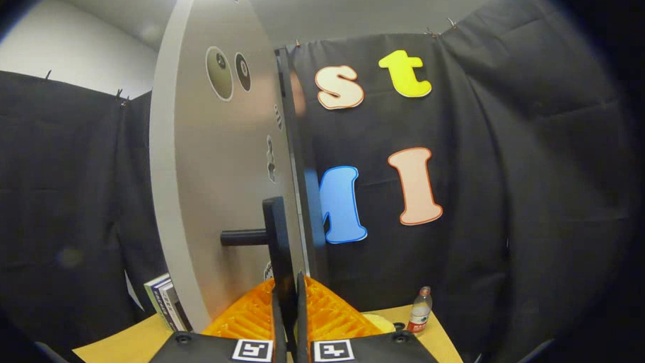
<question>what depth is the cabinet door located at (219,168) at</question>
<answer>Around 121 mm.</answer>
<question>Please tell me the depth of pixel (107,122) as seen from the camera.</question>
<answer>Around 835 mm.</answer>
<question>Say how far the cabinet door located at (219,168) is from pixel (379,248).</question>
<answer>Around 766 mm.</answer>
